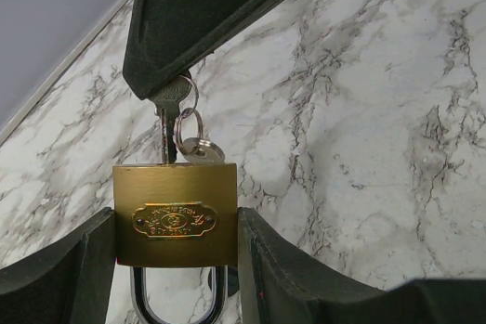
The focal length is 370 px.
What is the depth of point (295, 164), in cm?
33.8
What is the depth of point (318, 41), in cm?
42.6
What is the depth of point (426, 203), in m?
0.280
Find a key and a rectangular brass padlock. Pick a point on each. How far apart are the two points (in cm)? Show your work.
Key: pixel (167, 99), depth ≈ 13.9 cm
Rectangular brass padlock: pixel (176, 209), depth ≈ 13.5 cm
Difference across the image ≈ 4.1 cm
Depth difference = 13.9 − 13.5 = 0.4 cm
Total distance = √(difference across the image² + depth difference²) = √(4.1² + 0.4²) = 4.1 cm
